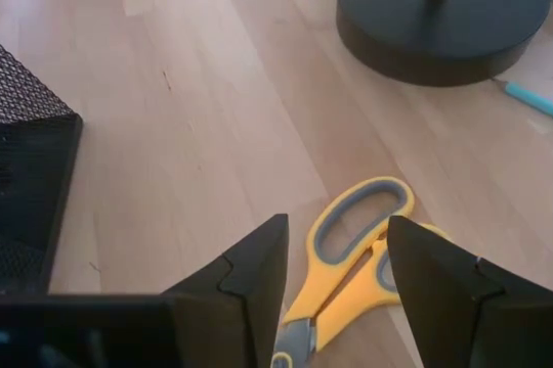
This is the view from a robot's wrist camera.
Operator: Hit the thin blue stick located at (539, 102) sideways toward the nearest side edge of the frame. Which way is that, right or left?
Robot: right
Operator: Which direction word would guide someone correctly about where the thin blue stick located at (539, 102) is relative to the scissors located at (311, 323), left or right?
Robot: right
